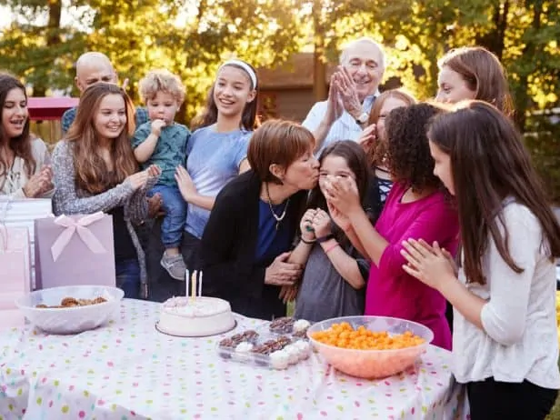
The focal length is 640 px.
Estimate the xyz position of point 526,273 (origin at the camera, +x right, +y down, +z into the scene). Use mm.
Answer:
(628, 161, 1644)

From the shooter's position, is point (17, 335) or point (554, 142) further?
point (554, 142)

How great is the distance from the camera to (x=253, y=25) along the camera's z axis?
11.2 meters

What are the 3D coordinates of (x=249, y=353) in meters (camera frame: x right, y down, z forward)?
(-0.09, 0.42, 1.89)

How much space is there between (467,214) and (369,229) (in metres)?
0.48

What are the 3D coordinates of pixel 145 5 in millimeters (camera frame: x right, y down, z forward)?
(-2474, -3782, 11751)

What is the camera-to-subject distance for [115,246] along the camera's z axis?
3034 mm

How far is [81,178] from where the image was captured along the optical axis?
9.64 ft

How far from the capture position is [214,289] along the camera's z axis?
8.72ft

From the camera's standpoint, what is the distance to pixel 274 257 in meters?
2.68

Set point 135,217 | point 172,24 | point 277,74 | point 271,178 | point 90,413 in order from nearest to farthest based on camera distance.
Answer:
point 90,413
point 271,178
point 135,217
point 172,24
point 277,74

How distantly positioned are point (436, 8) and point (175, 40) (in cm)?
444

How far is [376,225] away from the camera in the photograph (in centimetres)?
238

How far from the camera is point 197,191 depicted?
3241mm

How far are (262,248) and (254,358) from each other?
83 cm

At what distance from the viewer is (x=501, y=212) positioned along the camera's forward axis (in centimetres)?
169

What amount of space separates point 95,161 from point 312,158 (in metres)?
1.07

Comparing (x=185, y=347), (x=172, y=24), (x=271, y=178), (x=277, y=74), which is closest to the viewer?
(x=185, y=347)

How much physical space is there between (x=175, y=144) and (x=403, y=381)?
2043 millimetres

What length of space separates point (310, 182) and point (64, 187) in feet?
3.87

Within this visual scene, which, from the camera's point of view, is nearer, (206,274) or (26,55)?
(206,274)

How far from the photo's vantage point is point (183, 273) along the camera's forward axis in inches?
130

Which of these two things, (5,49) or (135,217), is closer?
(135,217)
